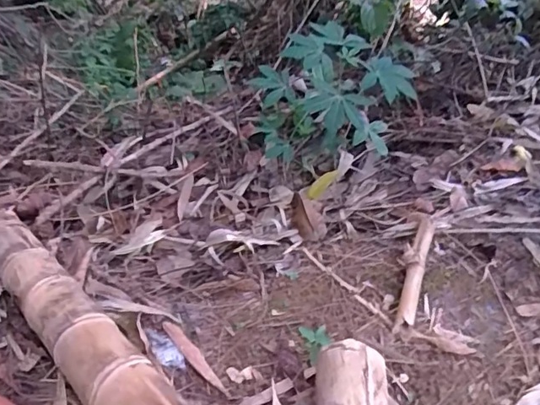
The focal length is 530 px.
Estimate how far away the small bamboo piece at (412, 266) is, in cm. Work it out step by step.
Endpoints: (424, 216), (398, 330)
Physical size ≈ 18.9 cm
Size in pixels = √((424 - 398)² + (330 - 216)²) = 117 px
Depth = focal length × physical size / size in pixels = 530 × 18.9 / 117 = 85.6 cm
